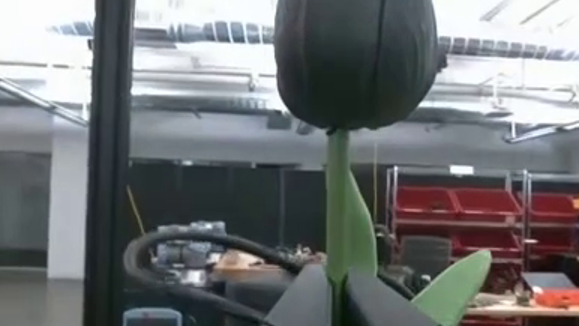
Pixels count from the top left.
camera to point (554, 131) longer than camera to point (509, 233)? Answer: yes
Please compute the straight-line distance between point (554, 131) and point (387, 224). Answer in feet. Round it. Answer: 7 ft
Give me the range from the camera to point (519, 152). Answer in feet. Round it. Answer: 16 ft
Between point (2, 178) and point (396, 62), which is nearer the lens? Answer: point (396, 62)
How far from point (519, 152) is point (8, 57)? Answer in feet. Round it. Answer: 16 ft
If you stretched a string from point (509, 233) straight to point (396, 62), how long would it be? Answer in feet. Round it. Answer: 15 ft
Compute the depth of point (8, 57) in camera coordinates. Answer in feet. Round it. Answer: 14 ft
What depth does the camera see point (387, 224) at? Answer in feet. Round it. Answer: 14 ft
